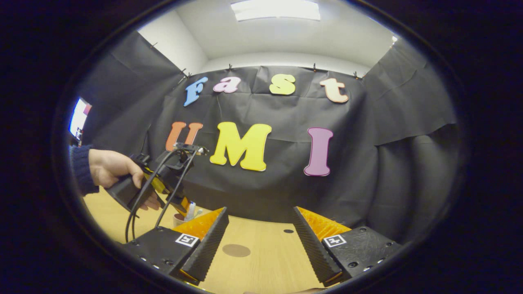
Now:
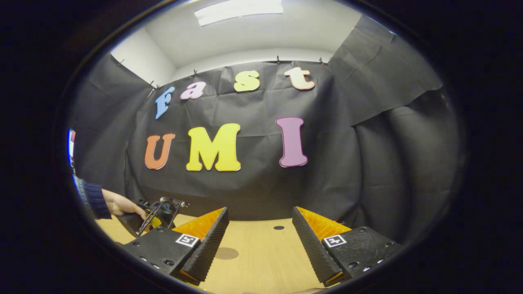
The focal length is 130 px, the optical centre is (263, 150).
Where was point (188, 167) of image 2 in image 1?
[211, 159]
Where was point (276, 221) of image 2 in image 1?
[287, 225]
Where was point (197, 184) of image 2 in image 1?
[218, 177]
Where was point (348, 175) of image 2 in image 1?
[362, 191]
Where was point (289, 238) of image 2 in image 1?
[297, 241]
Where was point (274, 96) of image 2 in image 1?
[308, 104]
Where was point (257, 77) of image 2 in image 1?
[293, 82]
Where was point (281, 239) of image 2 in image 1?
[291, 242]
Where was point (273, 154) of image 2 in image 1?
[299, 161]
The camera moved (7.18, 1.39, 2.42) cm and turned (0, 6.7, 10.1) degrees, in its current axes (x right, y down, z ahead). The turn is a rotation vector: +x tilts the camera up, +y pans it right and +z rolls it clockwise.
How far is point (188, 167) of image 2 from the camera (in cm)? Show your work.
Match in image 1: (211, 159)
Lens distortion: too large to triangulate
Depth by eye ≈ 72.7 cm
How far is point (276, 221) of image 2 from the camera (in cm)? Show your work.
Match in image 1: (287, 225)
Lens distortion: too large to triangulate
Depth by eye ≈ 64.9 cm
